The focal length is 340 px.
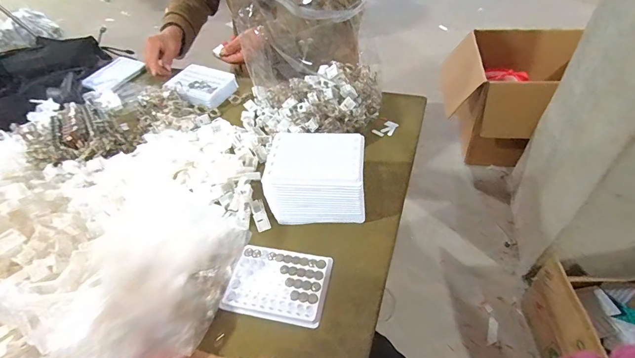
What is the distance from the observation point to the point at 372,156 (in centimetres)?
59.8

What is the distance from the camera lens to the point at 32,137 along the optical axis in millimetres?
634

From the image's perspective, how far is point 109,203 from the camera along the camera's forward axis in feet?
1.693

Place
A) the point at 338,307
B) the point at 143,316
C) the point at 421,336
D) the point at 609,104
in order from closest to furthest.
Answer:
the point at 143,316
the point at 338,307
the point at 609,104
the point at 421,336

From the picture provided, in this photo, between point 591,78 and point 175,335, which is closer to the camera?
point 175,335

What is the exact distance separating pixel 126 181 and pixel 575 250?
115.7 cm

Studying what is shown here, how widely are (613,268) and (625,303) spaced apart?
14.1 centimetres

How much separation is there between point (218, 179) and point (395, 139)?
319 mm

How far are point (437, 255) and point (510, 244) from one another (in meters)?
0.258

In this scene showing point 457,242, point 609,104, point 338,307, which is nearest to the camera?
point 338,307

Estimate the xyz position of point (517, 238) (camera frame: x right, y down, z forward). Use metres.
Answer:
(0.711, 0.212, 1.226)

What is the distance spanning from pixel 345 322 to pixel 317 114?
310 millimetres

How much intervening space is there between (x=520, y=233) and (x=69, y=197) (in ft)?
4.269

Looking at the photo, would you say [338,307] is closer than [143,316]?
No

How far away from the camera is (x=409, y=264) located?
123.1cm

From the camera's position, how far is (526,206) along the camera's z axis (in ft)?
3.950

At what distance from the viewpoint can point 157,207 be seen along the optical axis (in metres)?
0.513

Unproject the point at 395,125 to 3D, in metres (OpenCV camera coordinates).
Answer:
(0.144, -0.098, 0.638)

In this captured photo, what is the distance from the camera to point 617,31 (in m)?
0.779

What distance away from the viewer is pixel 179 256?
45.2 cm

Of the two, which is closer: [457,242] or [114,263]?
[114,263]

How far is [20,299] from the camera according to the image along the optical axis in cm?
33.2

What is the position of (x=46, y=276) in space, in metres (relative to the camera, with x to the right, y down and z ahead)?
(-0.318, 0.115, 0.405)
